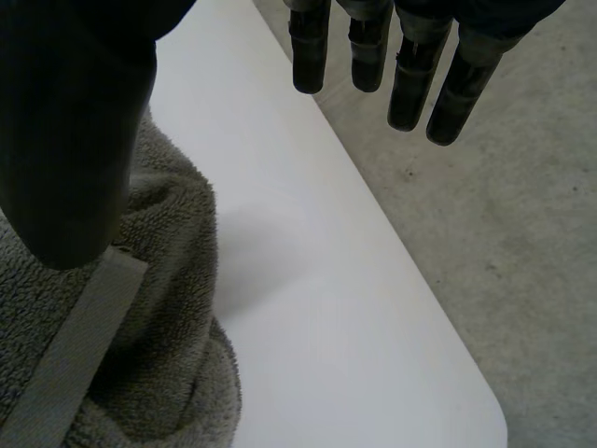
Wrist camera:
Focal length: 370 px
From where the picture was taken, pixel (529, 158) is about 0.54 metres away.
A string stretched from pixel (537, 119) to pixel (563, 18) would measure 0.13 metres.
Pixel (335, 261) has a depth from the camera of 0.47 metres.
